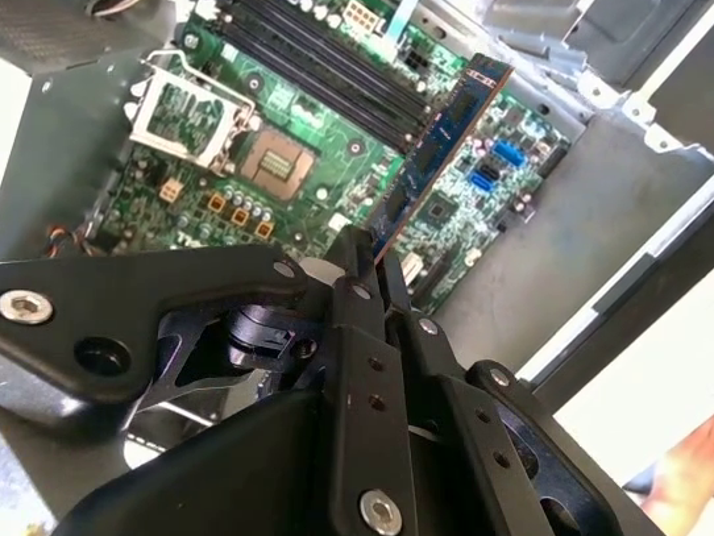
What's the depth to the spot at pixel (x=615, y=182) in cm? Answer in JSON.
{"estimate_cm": 29.3}
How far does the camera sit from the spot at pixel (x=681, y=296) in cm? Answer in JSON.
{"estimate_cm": 21.6}
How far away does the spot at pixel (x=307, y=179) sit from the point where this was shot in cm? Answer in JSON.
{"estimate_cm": 35.4}
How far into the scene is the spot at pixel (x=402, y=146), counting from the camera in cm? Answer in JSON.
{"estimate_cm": 33.9}
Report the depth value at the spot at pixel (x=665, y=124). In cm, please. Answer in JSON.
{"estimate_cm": 27.7}
